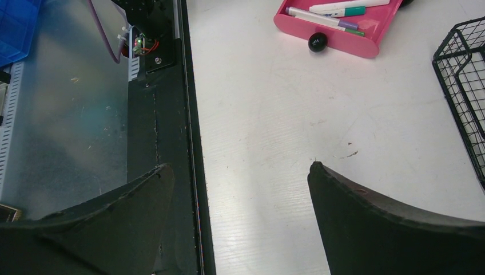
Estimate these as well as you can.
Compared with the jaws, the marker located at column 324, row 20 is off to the right.
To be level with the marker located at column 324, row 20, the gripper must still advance 32.5 cm.
